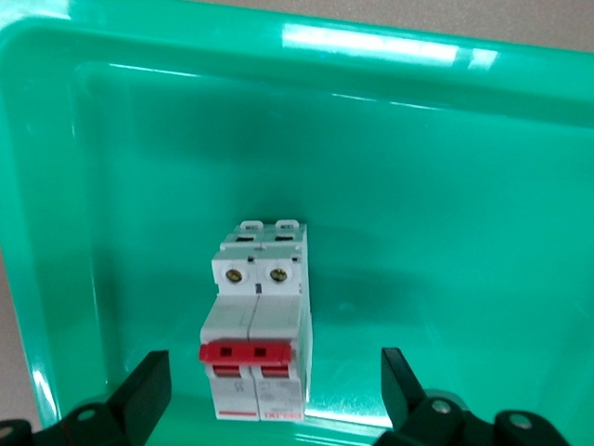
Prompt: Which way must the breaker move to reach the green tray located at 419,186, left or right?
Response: right

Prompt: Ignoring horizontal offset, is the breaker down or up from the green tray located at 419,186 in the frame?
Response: down

